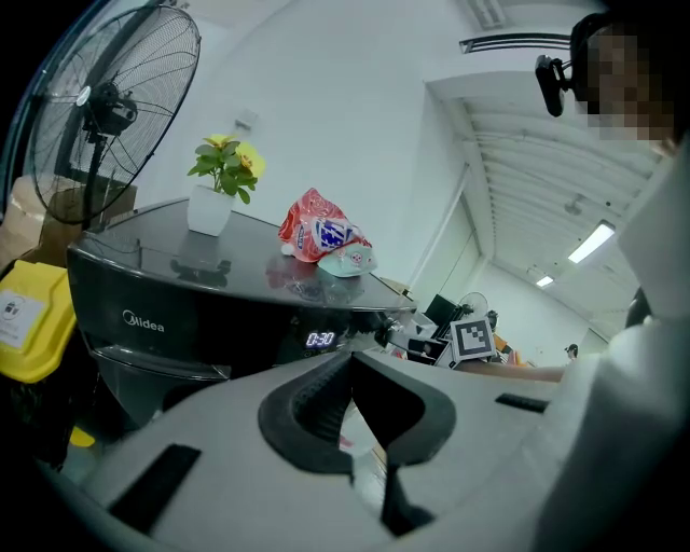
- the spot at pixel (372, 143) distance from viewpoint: 34.9 inches
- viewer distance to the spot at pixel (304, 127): 25.9 inches
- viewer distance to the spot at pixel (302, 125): 25.5 inches
